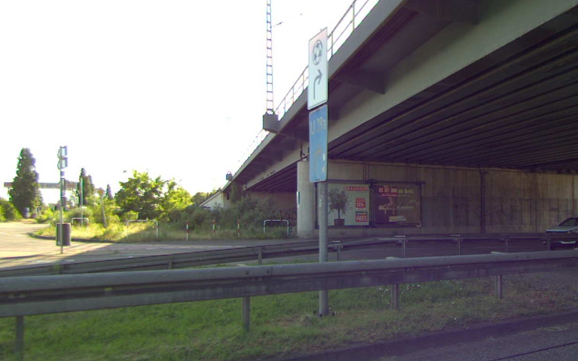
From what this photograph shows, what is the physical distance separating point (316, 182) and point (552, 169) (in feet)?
133

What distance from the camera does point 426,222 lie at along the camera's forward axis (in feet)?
100

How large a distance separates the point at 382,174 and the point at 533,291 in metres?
22.8

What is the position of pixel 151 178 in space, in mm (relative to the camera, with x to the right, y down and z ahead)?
(-14912, -146, 53364)

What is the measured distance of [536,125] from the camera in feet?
60.6

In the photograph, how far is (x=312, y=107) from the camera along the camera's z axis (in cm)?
600

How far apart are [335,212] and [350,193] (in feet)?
5.26

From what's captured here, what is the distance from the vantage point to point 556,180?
34.8 m

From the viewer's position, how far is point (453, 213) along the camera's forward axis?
3127cm

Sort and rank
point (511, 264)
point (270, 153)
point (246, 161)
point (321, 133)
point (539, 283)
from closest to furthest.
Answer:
point (321, 133) → point (511, 264) → point (539, 283) → point (270, 153) → point (246, 161)

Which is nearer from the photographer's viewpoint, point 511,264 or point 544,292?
point 511,264

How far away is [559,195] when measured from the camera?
34.9m

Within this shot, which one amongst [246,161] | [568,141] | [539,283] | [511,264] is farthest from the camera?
[246,161]

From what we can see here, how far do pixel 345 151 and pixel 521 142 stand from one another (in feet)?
33.2

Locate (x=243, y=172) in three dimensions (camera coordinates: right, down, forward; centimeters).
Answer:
(-558, -91, 6014)

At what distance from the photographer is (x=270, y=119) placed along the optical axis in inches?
1091

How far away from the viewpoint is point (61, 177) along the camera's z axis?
16909 millimetres

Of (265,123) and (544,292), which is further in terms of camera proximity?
(265,123)

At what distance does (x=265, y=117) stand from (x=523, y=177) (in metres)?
20.4

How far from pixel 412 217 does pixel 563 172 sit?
15.3 metres

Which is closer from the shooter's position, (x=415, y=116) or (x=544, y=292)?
(x=544, y=292)

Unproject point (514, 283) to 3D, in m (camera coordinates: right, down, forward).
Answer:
(4.11, 1.80, 7.89)

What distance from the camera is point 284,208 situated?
234 ft
